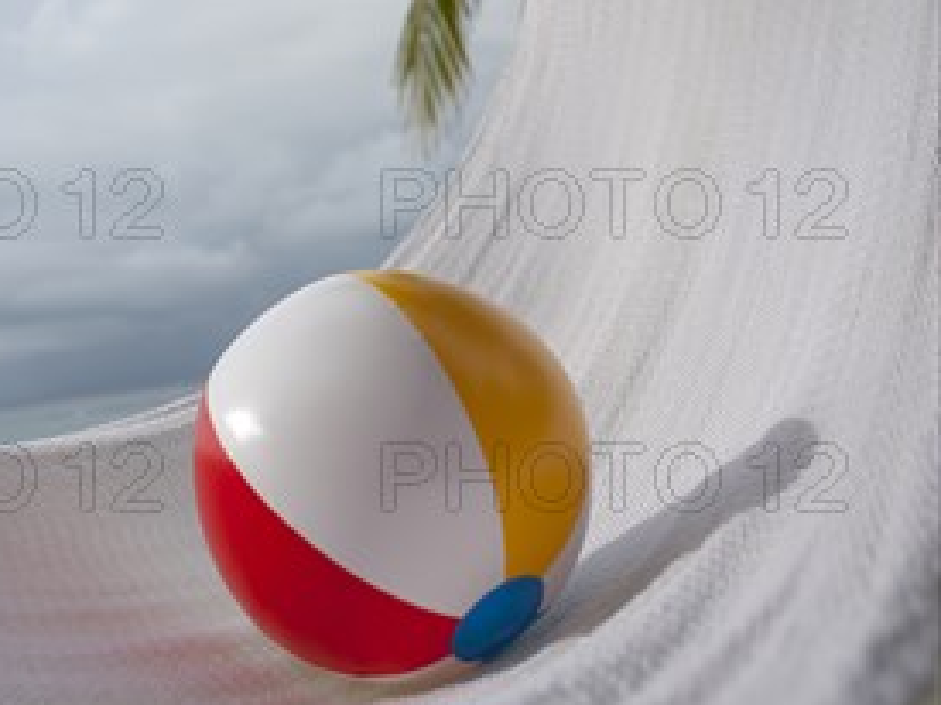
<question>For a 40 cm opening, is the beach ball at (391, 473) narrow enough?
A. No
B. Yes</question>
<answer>B</answer>
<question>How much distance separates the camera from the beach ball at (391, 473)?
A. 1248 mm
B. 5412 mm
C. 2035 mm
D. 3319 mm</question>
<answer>A</answer>
